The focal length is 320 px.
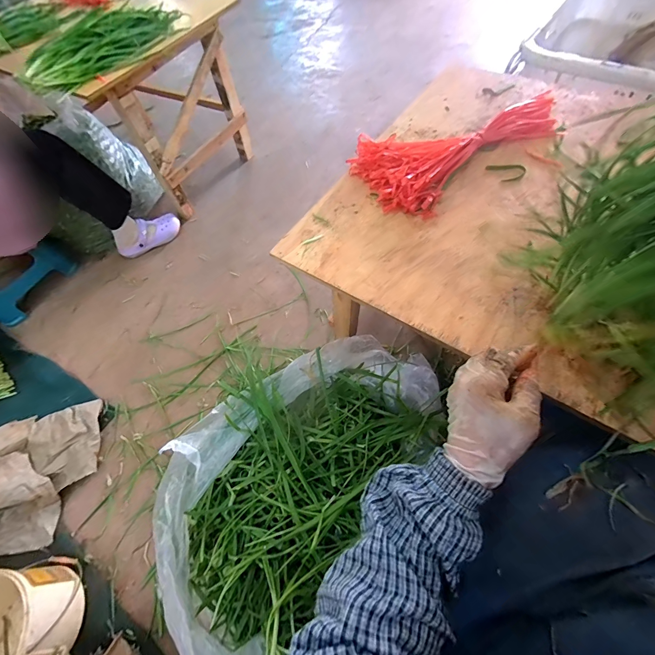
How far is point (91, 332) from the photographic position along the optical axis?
3.351 ft

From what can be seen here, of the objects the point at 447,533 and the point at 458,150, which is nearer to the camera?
the point at 447,533

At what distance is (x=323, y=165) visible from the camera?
1.32 meters

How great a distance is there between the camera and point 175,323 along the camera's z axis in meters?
1.02

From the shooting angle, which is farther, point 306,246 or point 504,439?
point 306,246

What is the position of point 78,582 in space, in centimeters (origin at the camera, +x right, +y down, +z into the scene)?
(-54.0, 55.2, 68.5)

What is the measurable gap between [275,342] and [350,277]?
0.56 m

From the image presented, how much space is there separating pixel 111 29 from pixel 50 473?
1.17 meters

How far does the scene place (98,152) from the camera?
1.03 metres

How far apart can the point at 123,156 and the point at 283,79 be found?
1.23 metres

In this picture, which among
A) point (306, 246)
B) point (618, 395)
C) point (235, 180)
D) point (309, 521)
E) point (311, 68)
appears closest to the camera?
point (618, 395)

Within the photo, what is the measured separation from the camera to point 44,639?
0.58 m

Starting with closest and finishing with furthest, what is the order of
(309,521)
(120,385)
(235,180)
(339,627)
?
(339,627)
(309,521)
(120,385)
(235,180)

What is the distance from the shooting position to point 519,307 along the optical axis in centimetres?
38.5

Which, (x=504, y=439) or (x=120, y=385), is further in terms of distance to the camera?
(x=120, y=385)

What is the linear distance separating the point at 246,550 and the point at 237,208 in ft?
3.84

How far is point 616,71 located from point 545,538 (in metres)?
0.81

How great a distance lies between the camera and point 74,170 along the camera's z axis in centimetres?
92.0

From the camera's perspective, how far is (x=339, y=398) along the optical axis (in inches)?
24.09

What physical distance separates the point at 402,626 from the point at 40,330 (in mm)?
1316

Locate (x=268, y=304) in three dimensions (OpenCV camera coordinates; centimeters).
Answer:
(-18.9, -7.2, 101.7)

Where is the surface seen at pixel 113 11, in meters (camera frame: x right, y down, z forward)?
(-0.600, -0.884, 0.884)

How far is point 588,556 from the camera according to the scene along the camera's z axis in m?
0.31
